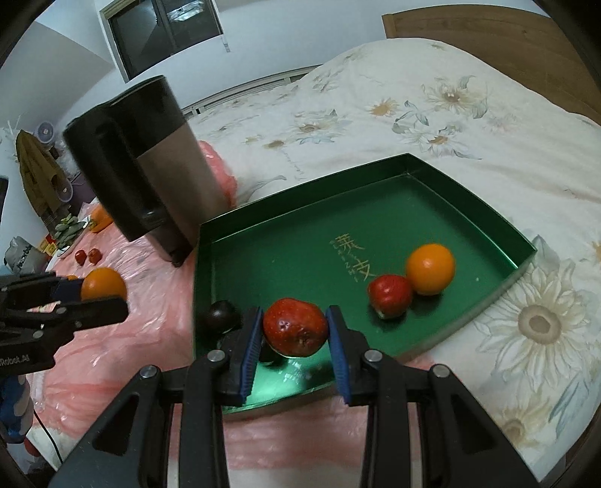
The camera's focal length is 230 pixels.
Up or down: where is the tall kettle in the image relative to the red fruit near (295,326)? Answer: up
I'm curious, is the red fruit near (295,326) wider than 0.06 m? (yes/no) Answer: no
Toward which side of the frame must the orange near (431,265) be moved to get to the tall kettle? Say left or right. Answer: left
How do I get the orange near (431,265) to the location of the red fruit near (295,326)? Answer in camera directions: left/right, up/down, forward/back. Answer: left 0.098 m, down 0.024 m and back 0.044 m
